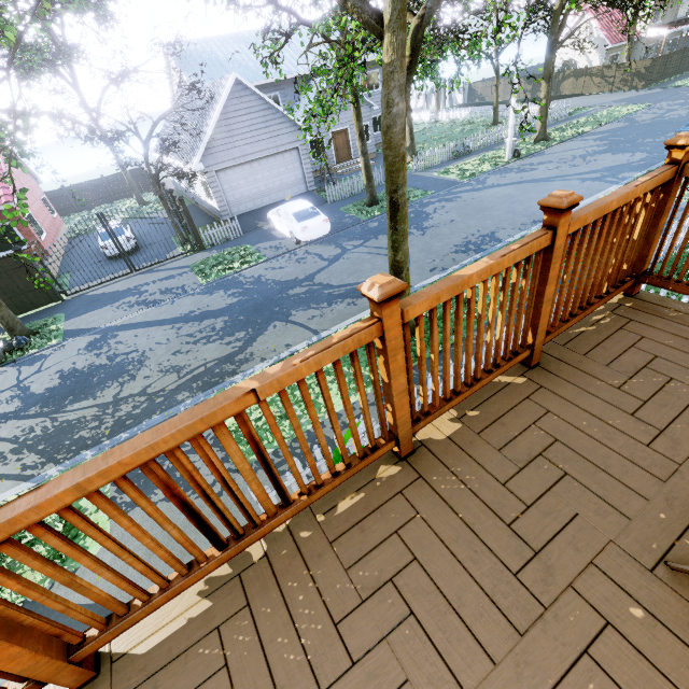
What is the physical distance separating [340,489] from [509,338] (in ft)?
4.27

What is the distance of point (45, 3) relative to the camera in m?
4.60

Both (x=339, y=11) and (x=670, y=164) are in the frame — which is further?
(x=339, y=11)

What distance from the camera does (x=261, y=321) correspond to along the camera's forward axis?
37.2ft

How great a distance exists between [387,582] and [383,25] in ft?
24.5

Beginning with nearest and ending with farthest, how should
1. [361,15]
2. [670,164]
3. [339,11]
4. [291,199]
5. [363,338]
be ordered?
[363,338] → [670,164] → [361,15] → [339,11] → [291,199]

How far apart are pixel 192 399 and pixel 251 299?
4.89m

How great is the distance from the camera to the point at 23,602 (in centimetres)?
553

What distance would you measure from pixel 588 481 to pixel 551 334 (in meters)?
0.96

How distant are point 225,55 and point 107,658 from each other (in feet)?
107

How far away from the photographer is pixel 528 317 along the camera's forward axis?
6.71 ft

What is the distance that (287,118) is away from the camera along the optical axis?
18812 millimetres

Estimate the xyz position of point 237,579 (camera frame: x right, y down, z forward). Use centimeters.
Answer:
(-50, 110, 161)

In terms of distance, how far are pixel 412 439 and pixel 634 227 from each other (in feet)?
6.55

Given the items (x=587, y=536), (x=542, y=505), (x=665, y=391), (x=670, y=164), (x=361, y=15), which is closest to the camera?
(x=587, y=536)

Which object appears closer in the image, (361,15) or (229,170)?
(361,15)

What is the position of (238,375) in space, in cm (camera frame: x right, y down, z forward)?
(-288, 83, 937)

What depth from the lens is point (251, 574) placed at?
1621 millimetres

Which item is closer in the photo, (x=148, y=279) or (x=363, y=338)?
(x=363, y=338)

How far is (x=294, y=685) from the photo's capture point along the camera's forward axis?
4.24 feet

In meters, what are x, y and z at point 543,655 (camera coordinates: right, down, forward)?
(0.71, 1.11, 1.24)

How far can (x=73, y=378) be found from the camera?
10.7 metres

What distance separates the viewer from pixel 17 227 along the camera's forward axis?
58.6 ft
